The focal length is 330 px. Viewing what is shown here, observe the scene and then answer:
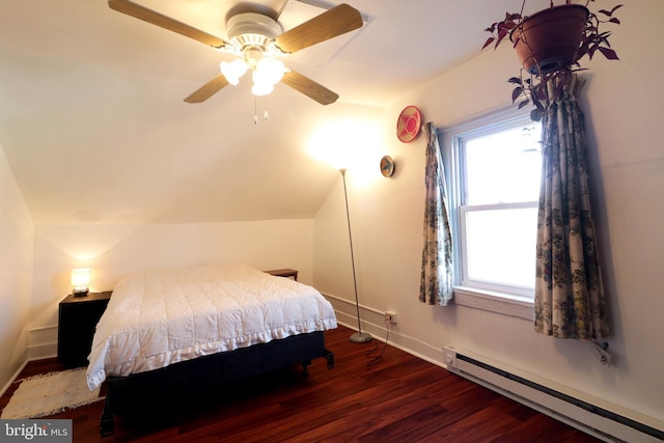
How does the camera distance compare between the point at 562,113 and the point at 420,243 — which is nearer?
the point at 562,113

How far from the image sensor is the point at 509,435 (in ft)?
6.37

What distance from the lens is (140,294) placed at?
269 cm

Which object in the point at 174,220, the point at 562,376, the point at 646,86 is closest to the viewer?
the point at 646,86

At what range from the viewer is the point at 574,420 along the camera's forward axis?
1.96 m

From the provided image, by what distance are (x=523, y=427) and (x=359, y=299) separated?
2.11 meters

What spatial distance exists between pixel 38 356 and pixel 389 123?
13.7ft

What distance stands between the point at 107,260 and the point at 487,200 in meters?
3.91

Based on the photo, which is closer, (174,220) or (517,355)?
(517,355)

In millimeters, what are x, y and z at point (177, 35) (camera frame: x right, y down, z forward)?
(-924, -1113, 1981)

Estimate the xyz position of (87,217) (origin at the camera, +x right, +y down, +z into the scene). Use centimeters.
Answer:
(-258, -4, 349)

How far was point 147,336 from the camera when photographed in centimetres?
202

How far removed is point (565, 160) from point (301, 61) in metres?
1.82

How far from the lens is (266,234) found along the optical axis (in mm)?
4633

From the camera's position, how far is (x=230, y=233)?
4387mm

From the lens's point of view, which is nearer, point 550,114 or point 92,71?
point 550,114

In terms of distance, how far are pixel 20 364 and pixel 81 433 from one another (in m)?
1.59

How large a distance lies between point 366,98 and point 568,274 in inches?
87.5

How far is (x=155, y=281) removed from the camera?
3.17m

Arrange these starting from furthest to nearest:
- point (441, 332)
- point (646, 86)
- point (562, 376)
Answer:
point (441, 332) → point (562, 376) → point (646, 86)

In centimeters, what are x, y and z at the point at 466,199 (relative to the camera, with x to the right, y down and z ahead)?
(114, -18, 280)

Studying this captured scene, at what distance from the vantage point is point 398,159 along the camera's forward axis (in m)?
3.26

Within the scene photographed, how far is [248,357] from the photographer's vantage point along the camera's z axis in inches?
92.5
